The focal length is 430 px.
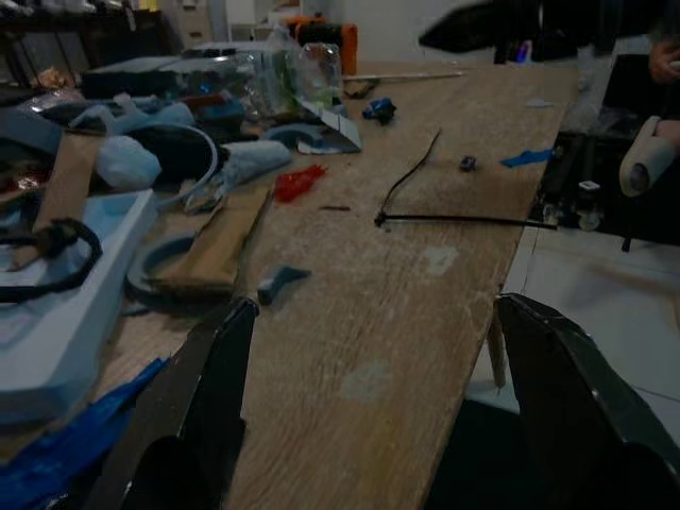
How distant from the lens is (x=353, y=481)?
15.0 cm

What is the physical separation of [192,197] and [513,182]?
0.260 meters

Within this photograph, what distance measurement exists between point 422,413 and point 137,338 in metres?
0.145

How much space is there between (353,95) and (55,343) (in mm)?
516

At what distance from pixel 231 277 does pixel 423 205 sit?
0.525 ft

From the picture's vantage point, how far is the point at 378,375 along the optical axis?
190 millimetres

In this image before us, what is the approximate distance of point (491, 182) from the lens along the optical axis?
14.11 inches

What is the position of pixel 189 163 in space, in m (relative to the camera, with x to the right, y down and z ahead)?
(-0.132, -0.075, 0.367)

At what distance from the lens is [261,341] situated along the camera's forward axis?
0.695 feet

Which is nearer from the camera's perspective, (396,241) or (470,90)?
(396,241)

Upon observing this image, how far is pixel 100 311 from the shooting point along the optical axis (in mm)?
221

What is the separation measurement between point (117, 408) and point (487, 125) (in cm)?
44.7

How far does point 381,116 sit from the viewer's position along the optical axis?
1.684ft

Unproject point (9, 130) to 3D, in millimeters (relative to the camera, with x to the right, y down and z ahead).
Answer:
(-286, -103, 366)

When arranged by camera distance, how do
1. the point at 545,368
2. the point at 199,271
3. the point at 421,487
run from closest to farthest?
the point at 545,368 → the point at 421,487 → the point at 199,271

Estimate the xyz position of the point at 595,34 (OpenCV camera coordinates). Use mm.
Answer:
(162, -141, 281)

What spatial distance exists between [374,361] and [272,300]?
0.235 ft

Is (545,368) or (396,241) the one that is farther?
(396,241)

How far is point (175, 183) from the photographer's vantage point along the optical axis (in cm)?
37.9

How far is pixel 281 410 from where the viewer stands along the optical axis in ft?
0.579

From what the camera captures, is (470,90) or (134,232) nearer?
(134,232)

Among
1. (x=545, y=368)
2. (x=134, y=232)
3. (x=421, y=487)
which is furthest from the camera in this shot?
(x=134, y=232)

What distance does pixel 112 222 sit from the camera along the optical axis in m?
0.321
